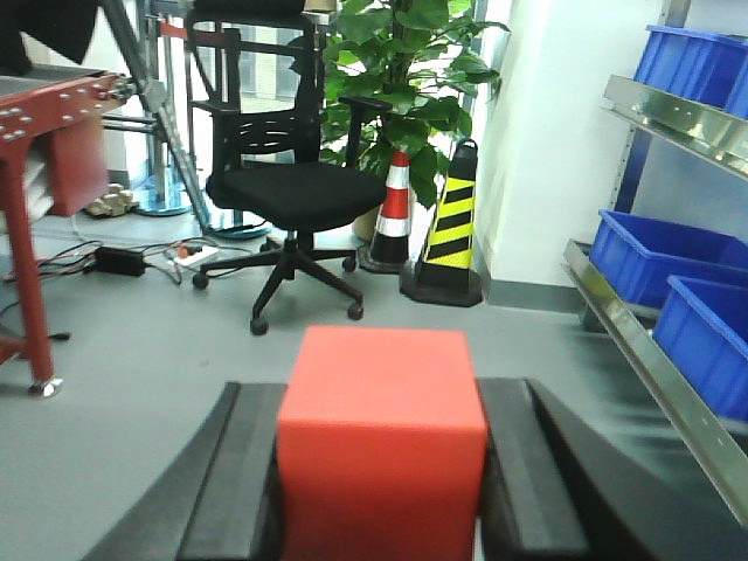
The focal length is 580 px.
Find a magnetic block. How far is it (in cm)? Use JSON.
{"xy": [382, 431], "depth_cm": 8.2}
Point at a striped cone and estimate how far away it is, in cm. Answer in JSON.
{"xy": [386, 256], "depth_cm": 249.4}
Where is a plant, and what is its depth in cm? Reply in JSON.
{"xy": [403, 53], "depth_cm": 226.3}
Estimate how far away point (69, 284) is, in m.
2.194
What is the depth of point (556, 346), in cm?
206.3
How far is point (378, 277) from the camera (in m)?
2.460
